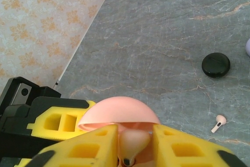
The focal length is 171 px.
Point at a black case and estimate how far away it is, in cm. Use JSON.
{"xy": [215, 65], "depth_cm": 31.2}
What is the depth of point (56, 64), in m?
0.659
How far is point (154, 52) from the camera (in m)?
0.421
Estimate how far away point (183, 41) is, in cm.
39.0
